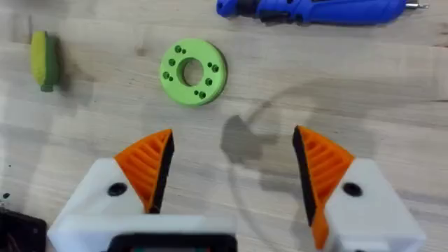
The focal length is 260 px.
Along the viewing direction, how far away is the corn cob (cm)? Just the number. 37.6
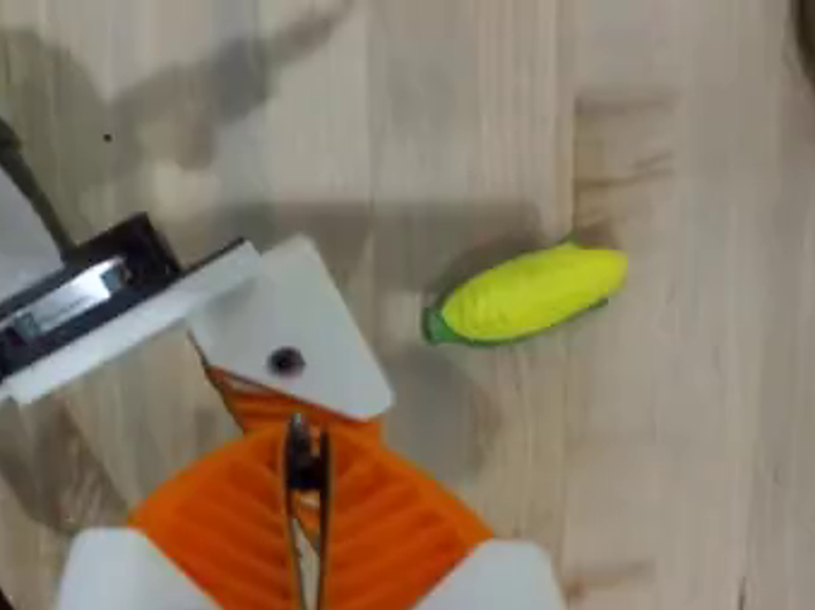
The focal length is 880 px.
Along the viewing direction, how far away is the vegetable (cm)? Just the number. 38.0
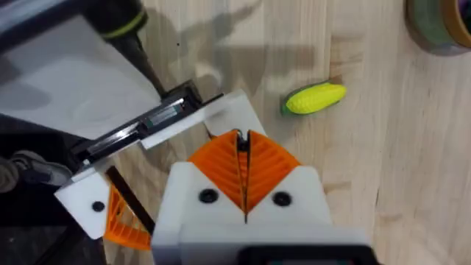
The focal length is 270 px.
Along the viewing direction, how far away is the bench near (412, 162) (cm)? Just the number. 41.5
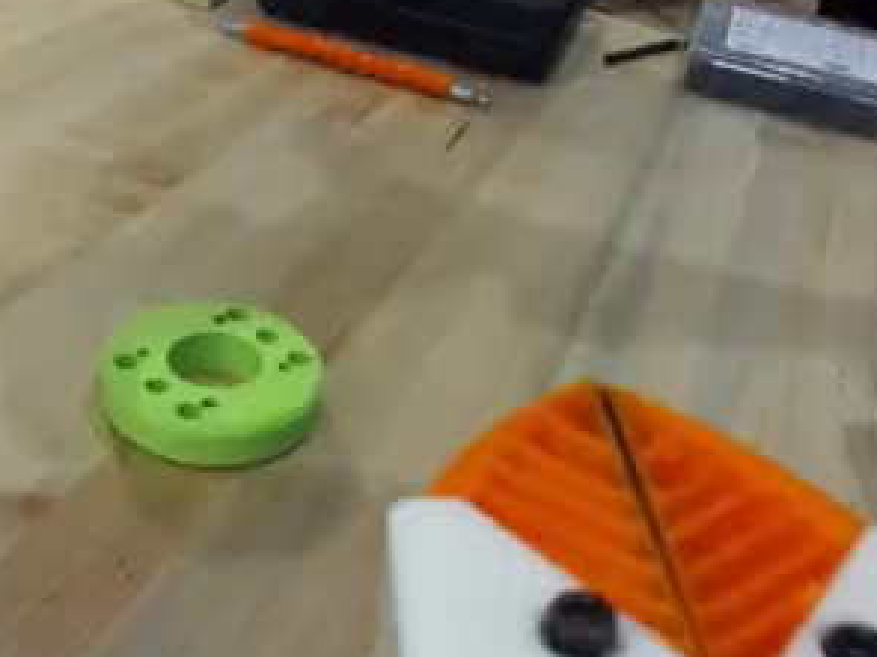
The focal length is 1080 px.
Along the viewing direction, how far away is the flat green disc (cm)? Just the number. 44.6
